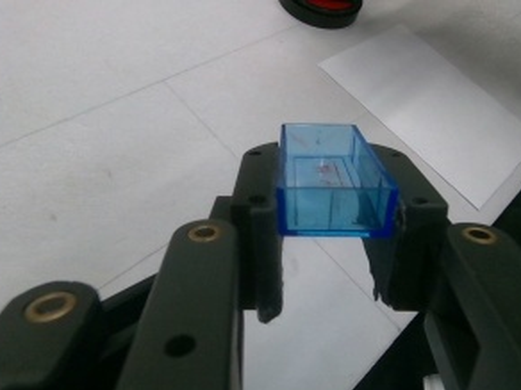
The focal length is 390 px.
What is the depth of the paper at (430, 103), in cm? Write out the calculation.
True size: about 14.7 cm
Opposite edges: (363, 43), (509, 174)
Apparent size = sqrt((509 - 363)^2 + (174 - 43)^2) = 196 px
Depth = focal length * true size / apparent size = 390 * 14.7 / 196 = 29.2 cm
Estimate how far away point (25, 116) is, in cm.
20.3
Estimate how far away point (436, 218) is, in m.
0.085
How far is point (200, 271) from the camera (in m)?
0.068
